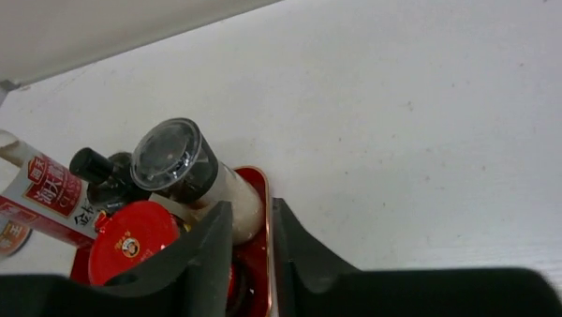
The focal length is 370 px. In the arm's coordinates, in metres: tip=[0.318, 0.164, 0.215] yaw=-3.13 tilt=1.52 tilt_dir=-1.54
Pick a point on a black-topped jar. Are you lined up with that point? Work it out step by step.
Black-topped jar: pixel (175, 165)
Going straight down, the gripper lands at: (355, 315)
Gap right in the picture ~ -0.084 m
Gap up in the picture ~ 0.080 m
Picture right, in the arm's axes = (cos(yaw), sin(yaw)) = (cos(-3.13), sin(-3.13)) = (-1.000, -0.012)
Picture up, in the arm's axes = (-sin(yaw), cos(yaw)) = (0.012, -1.000)
Move = gap right * picture right + gap up * picture up = -0.084 * (-1.000, -0.012) + 0.080 * (0.012, -1.000) = (0.085, -0.079) m
New position = tip + move = (0.318, 0.164) + (0.085, -0.079) = (0.403, 0.085) m
Length of the move = sqrt(0.085**2 + (-0.079)**2) = 0.116 m
Lined up (within 0.02 m)? 0.116 >= 0.02, so no
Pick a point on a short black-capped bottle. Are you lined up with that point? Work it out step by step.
Short black-capped bottle: pixel (113, 189)
Going straight down, the gripper lands at: (355, 315)
Gap right in the picture ~ -0.158 m
Gap up in the picture ~ 0.088 m
Picture right, in the arm's axes = (cos(yaw), sin(yaw)) = (cos(-3.13), sin(-3.13)) = (-1.000, -0.012)
Picture up, in the arm's axes = (-sin(yaw), cos(yaw)) = (0.012, -1.000)
Move = gap right * picture right + gap up * picture up = -0.158 * (-1.000, -0.012) + 0.088 * (0.012, -1.000) = (0.159, -0.086) m
New position = tip + move = (0.318, 0.164) + (0.159, -0.086) = (0.477, 0.078) m
Length of the move = sqrt(0.159**2 + (-0.086)**2) = 0.181 m
Lined up (within 0.02 m)? 0.181 >= 0.02, so no
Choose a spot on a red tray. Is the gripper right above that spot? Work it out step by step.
Red tray: pixel (253, 254)
Going straight down, the gripper lands at: (355, 315)
Gap right in the picture ~ -0.084 m
Gap up in the picture ~ 0.062 m
Picture right, in the arm's axes = (cos(yaw), sin(yaw)) = (cos(-3.13), sin(-3.13)) = (-1.000, -0.012)
Picture up, in the arm's axes = (-sin(yaw), cos(yaw)) = (0.012, -1.000)
Move = gap right * picture right + gap up * picture up = -0.084 * (-1.000, -0.012) + 0.062 * (0.012, -1.000) = (0.085, -0.061) m
New position = tip + move = (0.318, 0.164) + (0.085, -0.061) = (0.403, 0.103) m
Length of the move = sqrt(0.085**2 + (-0.061)**2) = 0.105 m
Lined up (within 0.02 m)? 0.105 >= 0.02, so no
